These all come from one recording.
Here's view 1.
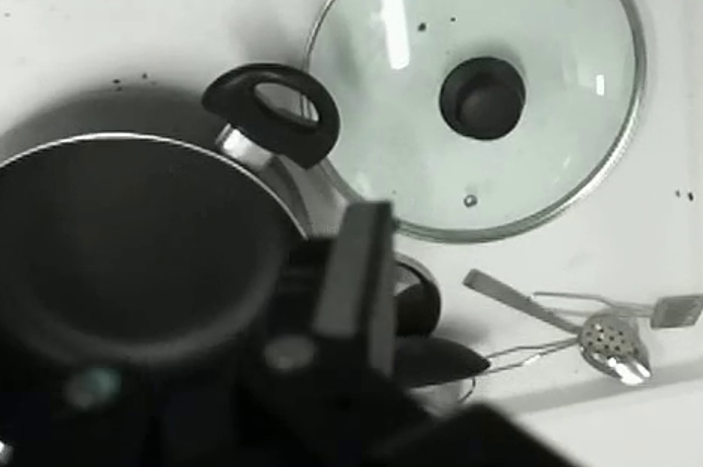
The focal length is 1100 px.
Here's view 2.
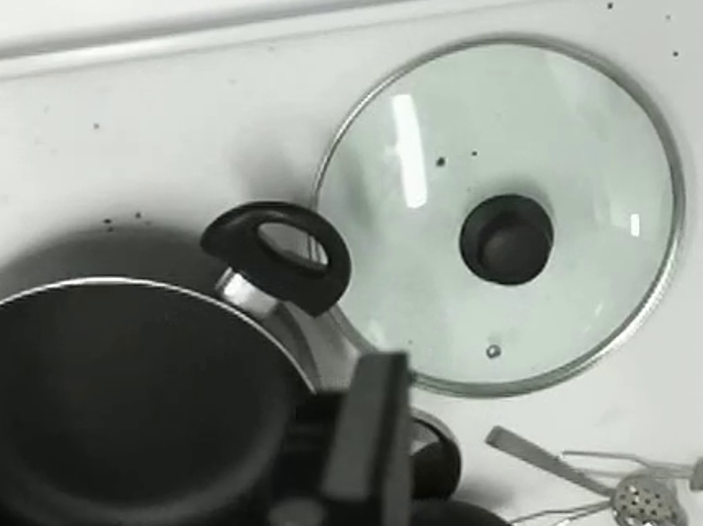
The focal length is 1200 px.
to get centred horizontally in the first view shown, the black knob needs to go left.
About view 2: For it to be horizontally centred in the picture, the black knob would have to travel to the left.
